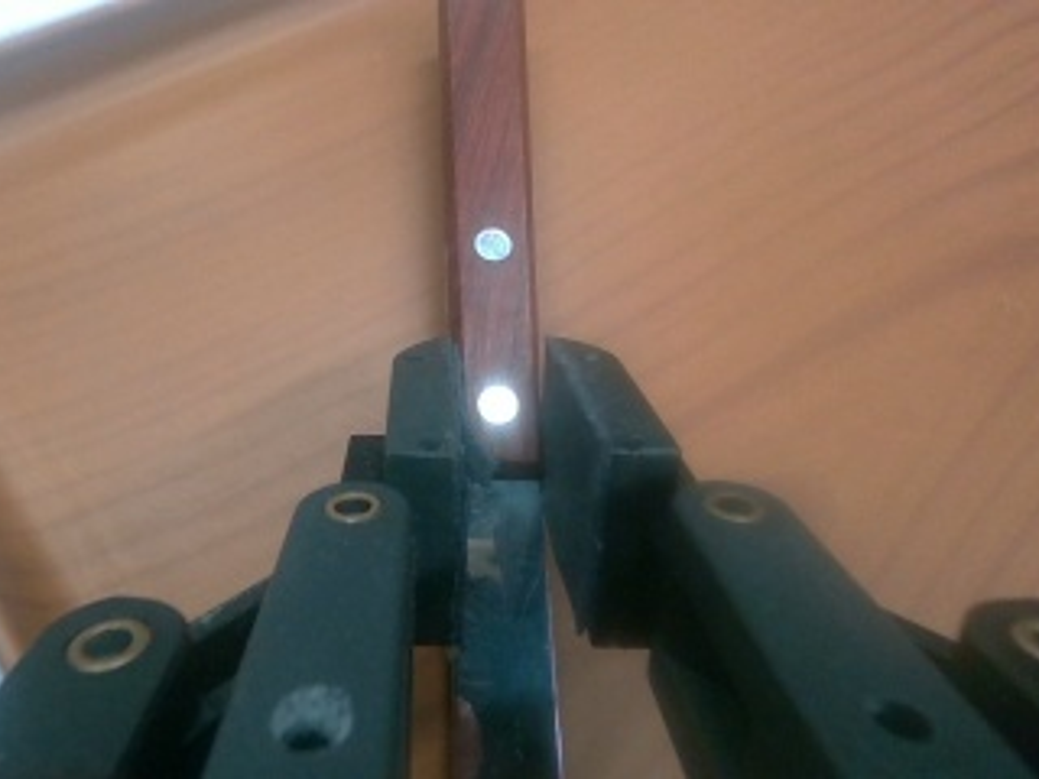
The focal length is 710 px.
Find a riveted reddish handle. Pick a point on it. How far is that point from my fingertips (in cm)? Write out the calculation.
Where the fingertips would meet: at (491, 402), depth ≈ 11.2 cm
Riveted reddish handle: at (488, 196), depth ≈ 10.7 cm
Ahead = object depth − fingertip depth = 10.7 − 11.2 = -0.5 cm
Right of the fingertips ≈ -0.1 cm
Down from the fingertips ≈ -3.1 cm
Total distance = √(ahead² + right² + down²) = √((-0.5)² + (-0.1)² + (-3.1)²) = 3.1 cm
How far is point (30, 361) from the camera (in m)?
0.115
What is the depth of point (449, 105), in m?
0.111
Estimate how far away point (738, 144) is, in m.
0.156
